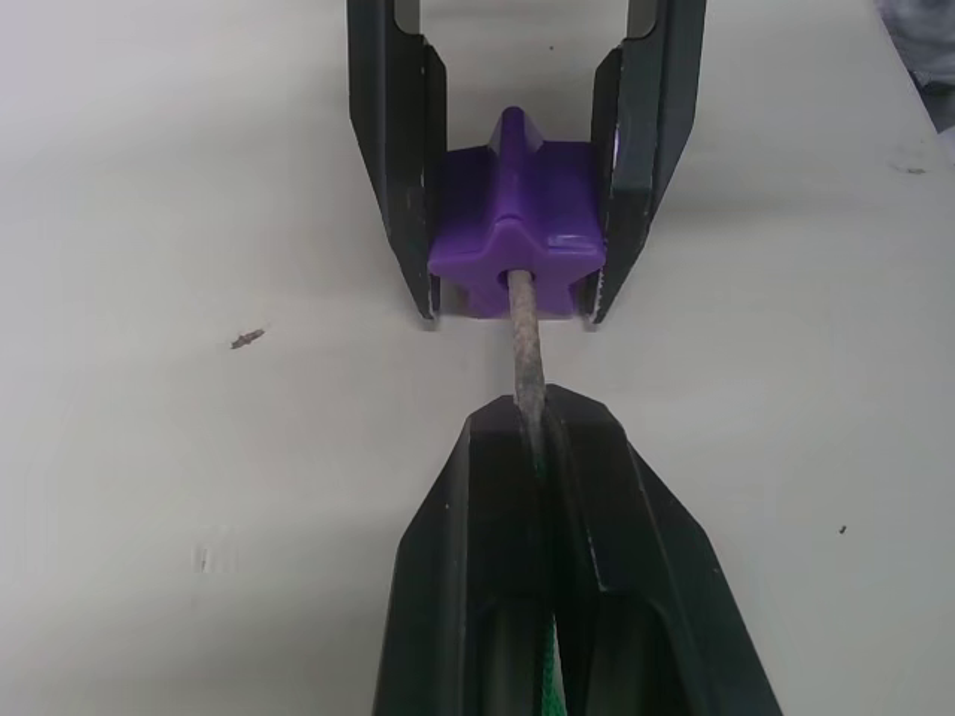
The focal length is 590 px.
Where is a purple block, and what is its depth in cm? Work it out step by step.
Position in the image: (518, 197)
Edge pixels: (442, 211), (596, 211)
Apparent size = 596 - 442 = 154 px
Physical size ~ 2.8 cm
Depth = focal length * physical size / apparent size = 590 * 2.8 / 154 = 10.7 cm
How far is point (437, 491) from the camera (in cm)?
7.3
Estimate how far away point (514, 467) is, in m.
0.068
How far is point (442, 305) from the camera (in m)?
0.120
